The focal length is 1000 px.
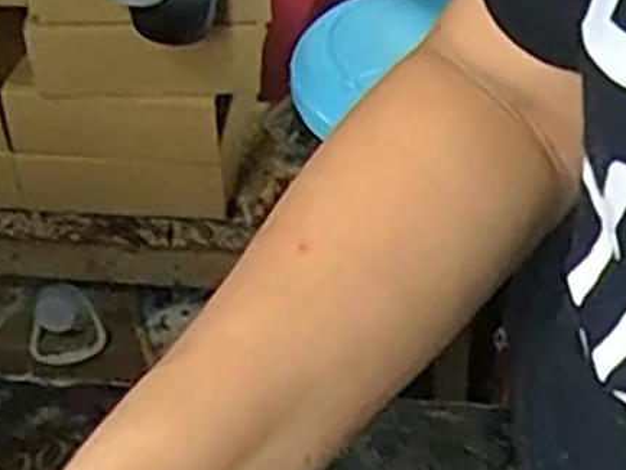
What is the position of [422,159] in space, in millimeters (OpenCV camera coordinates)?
(37, -25, 335)

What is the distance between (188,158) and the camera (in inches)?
37.68

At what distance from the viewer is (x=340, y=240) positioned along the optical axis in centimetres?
32.4

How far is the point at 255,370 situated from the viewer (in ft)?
1.00

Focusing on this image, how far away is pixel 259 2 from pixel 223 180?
0.18 m

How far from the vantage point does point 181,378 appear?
301mm

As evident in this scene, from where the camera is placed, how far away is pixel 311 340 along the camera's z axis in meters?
0.32

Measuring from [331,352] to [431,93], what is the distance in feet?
0.32

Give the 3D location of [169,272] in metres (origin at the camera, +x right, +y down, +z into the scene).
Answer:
(-0.151, 0.039, 1.075)

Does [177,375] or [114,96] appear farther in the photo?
[114,96]

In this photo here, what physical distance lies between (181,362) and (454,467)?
193 mm

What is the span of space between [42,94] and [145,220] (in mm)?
186

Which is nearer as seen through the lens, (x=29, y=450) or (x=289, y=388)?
(x=289, y=388)

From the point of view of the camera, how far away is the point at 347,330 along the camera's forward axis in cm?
32.0

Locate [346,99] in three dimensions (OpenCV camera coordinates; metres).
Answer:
(0.027, -0.111, 0.813)

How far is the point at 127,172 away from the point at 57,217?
116 mm

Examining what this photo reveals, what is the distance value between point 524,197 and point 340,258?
7.5 cm

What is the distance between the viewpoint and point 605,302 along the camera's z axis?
28.0cm

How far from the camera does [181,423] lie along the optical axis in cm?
29.2

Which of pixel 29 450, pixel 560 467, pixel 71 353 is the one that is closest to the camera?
pixel 560 467

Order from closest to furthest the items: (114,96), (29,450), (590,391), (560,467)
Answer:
1. (590,391)
2. (560,467)
3. (29,450)
4. (114,96)

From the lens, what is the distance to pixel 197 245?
1.04 meters

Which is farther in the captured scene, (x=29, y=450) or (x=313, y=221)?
(x=29, y=450)
